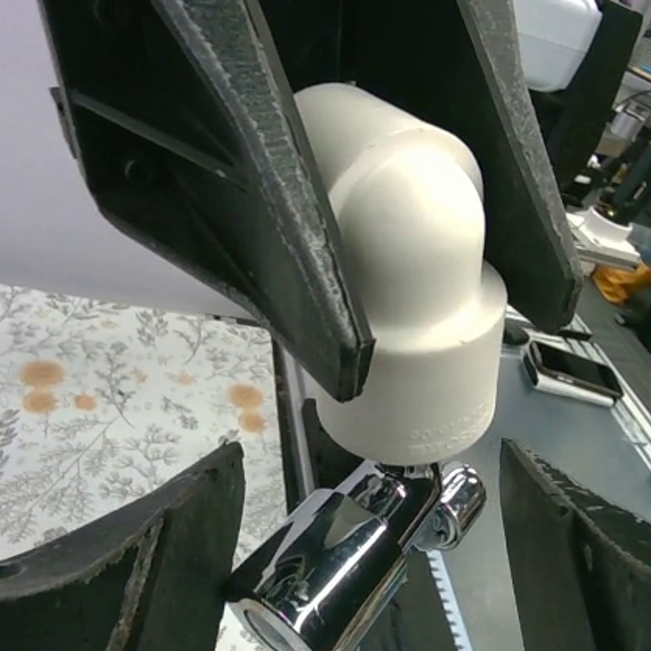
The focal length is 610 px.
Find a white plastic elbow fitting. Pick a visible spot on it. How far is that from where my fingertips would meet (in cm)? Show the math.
Where the fingertips would meet: pixel (370, 456), depth ~ 14.9 cm
White plastic elbow fitting: pixel (408, 263), depth ~ 9.4 cm
Forward = object depth - fingertip depth = 9.4 - 14.9 = -5.5 cm
Right of the fingertips ~ 0.7 cm
Down from the fingertips ~ -3.7 cm
Straight-line distance = sqrt(forward**2 + right**2 + down**2) = sqrt((-5.5)**2 + 0.7**2 + (-3.7)**2) = 6.7 cm
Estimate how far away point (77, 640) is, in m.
0.066
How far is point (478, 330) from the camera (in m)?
0.105
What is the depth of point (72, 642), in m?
0.065
